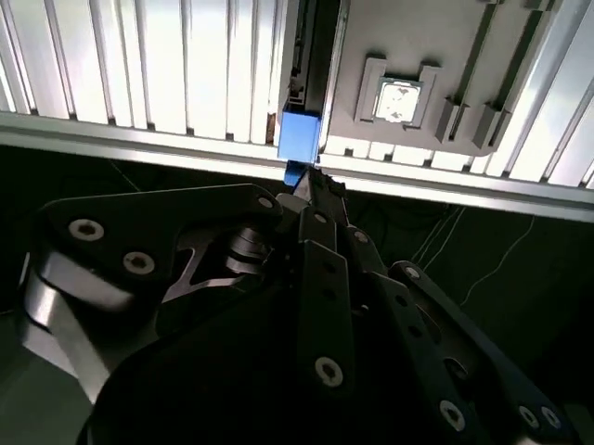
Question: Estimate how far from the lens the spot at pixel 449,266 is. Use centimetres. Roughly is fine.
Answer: Maybe 147 cm.

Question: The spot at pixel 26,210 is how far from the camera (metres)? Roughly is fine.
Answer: 1.44 m.

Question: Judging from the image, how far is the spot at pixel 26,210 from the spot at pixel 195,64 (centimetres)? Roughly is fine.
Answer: Roughly 148 cm.

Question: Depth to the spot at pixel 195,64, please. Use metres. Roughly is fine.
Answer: Estimated at 0.33 m.

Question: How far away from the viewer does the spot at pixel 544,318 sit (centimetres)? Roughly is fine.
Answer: About 161 cm.

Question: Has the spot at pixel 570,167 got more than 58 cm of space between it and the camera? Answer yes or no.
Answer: No.

